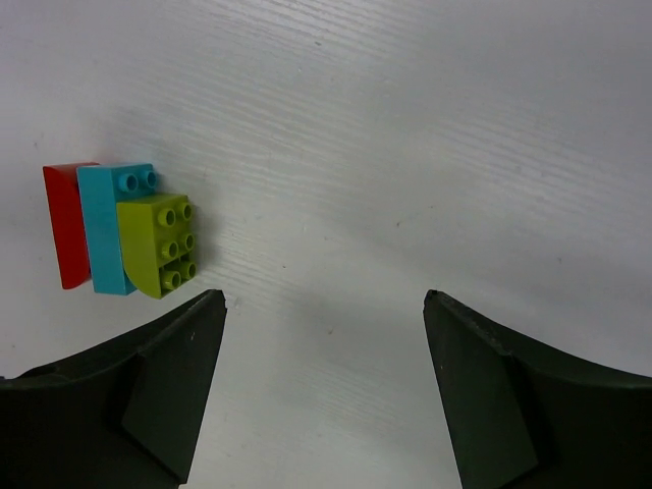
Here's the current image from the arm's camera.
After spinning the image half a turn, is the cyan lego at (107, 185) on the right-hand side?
yes
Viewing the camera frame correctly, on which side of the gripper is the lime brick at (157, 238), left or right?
left
